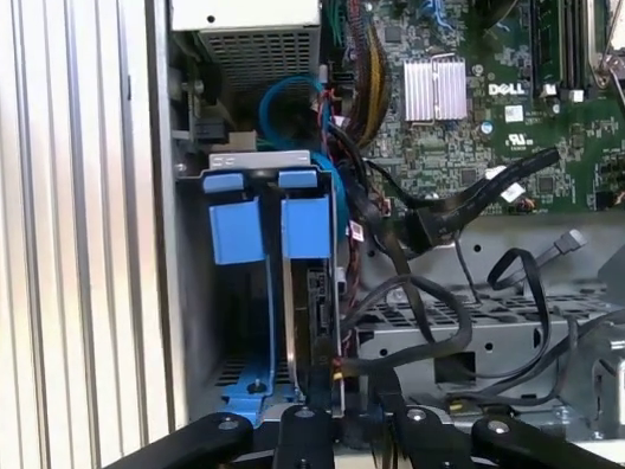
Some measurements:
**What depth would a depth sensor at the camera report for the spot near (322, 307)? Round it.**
0.21 meters

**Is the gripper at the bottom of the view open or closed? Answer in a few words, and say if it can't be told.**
Can't tell for sure

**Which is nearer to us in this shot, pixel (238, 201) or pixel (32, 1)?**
Pixel (238, 201)

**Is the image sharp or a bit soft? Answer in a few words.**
A bit soft

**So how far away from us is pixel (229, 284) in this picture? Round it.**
0.31 meters

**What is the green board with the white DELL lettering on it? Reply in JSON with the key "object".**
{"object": "computer motherboard"}

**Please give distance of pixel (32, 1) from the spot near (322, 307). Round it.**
0.34 meters

